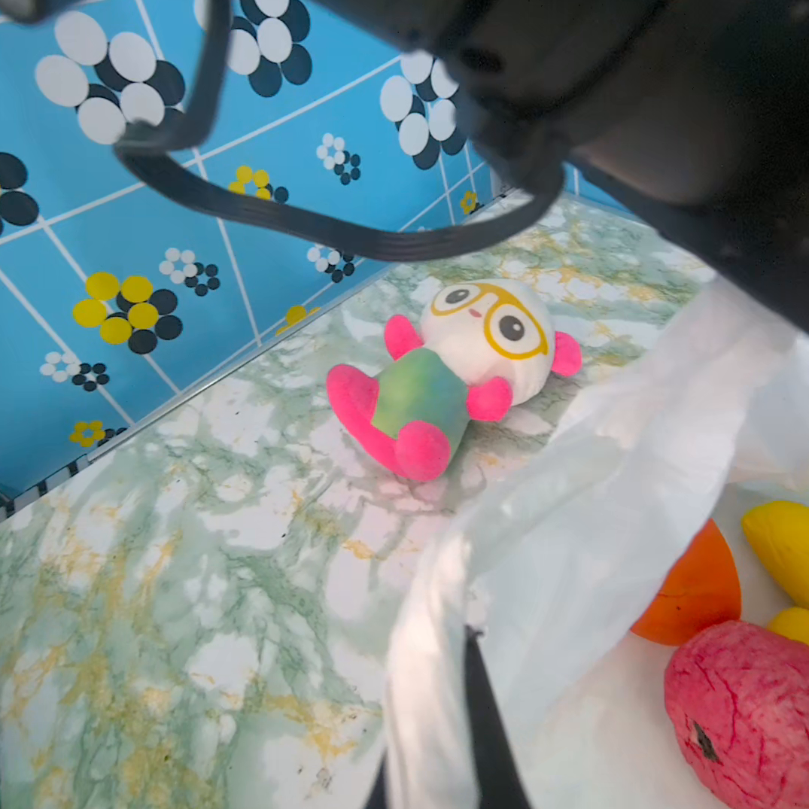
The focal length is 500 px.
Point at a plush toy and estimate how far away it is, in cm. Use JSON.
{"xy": [487, 346], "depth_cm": 39.2}
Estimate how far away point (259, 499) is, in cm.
41.8
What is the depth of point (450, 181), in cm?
71.4
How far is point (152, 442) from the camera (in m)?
0.488
